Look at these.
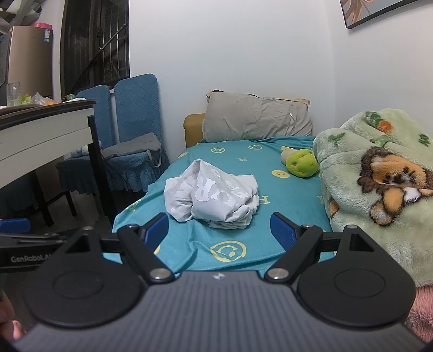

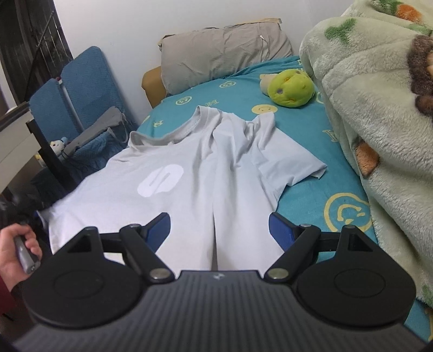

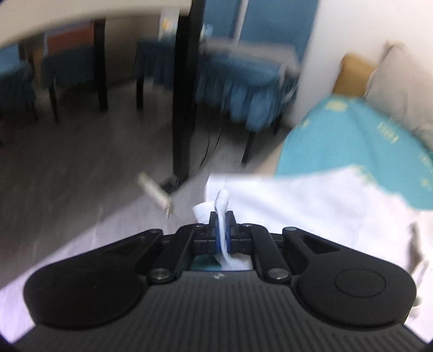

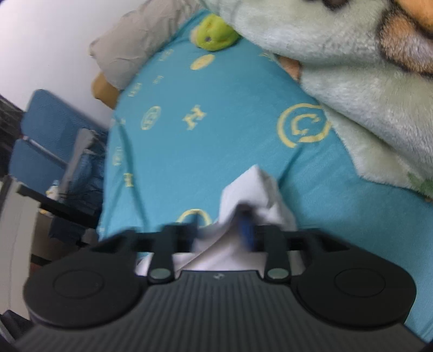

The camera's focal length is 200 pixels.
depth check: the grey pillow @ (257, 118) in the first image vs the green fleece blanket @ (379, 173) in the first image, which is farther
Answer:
The grey pillow
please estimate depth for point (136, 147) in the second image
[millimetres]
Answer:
Approximately 479 mm
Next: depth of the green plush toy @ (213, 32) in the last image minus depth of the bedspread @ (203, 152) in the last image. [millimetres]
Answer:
Approximately 122 mm
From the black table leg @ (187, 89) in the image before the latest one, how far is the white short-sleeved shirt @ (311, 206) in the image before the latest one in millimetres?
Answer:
Approximately 464 mm
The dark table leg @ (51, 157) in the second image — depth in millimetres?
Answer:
Approximately 587 mm
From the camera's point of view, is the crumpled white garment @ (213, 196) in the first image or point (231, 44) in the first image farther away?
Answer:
Point (231, 44) in the first image
